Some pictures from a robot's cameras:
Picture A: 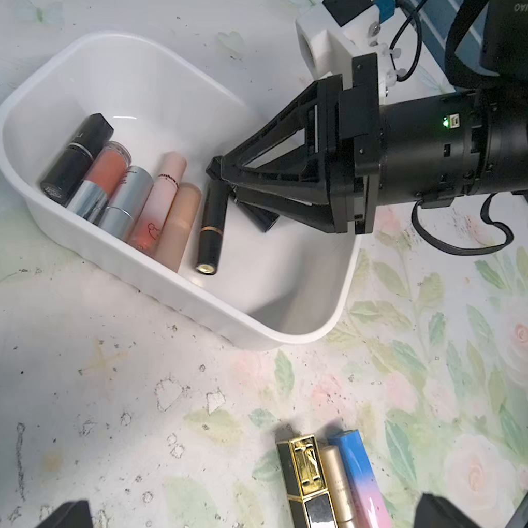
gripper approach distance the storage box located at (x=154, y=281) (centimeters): 15.0
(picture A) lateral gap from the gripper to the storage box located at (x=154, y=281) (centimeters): 6.5 to the left
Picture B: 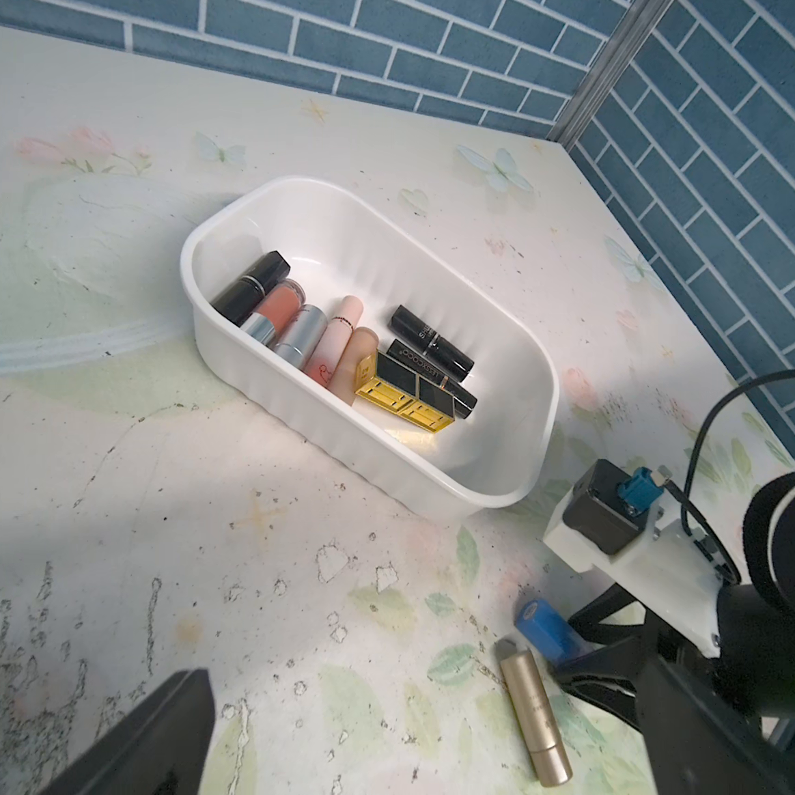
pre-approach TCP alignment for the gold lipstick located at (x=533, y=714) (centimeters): 6.3 to the right, 17.7 down
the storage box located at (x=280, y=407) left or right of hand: left
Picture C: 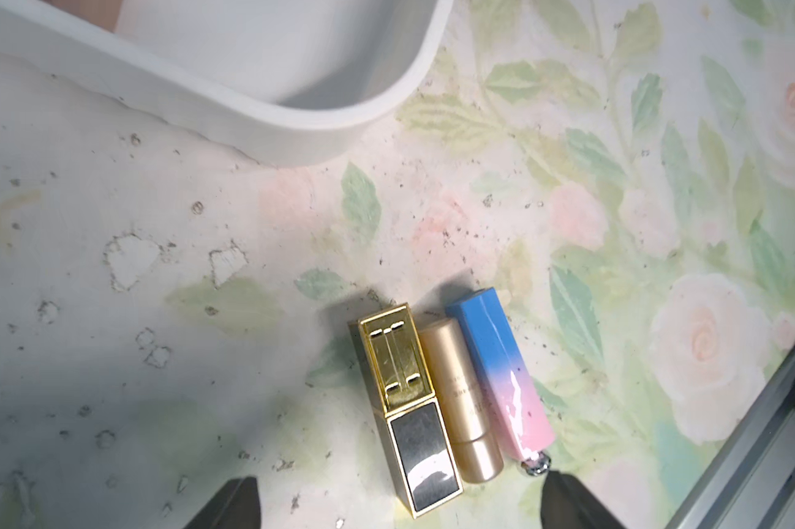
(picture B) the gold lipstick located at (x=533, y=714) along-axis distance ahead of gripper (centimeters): 10.2
